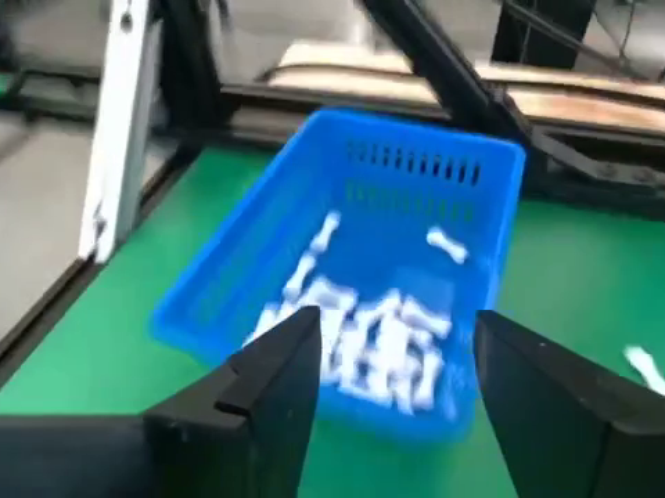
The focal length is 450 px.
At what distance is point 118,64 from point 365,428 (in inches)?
9.13

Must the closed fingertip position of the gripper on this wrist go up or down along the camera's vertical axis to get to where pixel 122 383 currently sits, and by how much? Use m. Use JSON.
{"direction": "down", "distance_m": 0.041}

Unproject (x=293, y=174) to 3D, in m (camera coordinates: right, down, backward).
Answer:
(-0.019, -0.036, -0.219)

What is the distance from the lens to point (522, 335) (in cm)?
8.6

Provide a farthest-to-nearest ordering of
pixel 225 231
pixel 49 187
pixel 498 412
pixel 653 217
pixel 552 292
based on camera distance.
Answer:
pixel 49 187
pixel 653 217
pixel 552 292
pixel 225 231
pixel 498 412

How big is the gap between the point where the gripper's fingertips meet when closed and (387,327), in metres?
0.103

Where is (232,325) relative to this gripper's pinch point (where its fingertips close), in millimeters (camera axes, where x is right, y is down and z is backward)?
(-59, 14, -85)

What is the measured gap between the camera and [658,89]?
12.26 inches

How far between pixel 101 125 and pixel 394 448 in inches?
9.01

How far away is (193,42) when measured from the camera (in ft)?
0.899

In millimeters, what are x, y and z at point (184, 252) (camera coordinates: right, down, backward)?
(-82, 2, -257)

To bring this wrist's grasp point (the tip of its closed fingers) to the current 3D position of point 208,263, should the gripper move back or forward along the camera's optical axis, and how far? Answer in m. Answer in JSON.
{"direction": "forward", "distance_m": 0.064}

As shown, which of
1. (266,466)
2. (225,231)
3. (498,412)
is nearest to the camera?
(266,466)

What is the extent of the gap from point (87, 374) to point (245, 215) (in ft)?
0.342

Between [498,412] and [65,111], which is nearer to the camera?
[498,412]

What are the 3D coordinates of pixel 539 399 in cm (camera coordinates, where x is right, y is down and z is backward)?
(3.5, 2.5, -7.3)

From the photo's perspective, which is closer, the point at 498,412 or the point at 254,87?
the point at 498,412

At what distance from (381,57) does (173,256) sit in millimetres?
245

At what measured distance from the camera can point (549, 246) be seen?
9.26 inches

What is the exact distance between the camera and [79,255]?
0.854 ft

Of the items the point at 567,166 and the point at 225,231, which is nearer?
the point at 225,231

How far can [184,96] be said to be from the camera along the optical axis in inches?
11.75

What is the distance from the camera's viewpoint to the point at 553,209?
10.00 inches

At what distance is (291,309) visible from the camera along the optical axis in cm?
21.7

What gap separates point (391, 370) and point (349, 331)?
2.8 centimetres

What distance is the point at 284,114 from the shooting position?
1.065 ft

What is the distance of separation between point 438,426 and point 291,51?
37.0 centimetres
